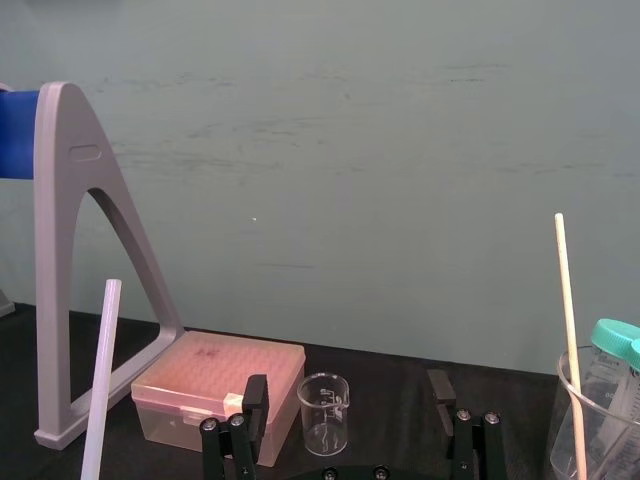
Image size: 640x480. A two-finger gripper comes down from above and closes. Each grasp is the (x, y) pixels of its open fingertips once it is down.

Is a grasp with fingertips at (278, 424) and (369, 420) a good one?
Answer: No

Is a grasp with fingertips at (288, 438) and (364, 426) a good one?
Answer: Yes

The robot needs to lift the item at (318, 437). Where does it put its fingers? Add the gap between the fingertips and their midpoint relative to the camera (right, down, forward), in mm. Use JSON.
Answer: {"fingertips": [[308, 463], [353, 391]], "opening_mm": 80, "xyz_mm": [7, 136, 301]}

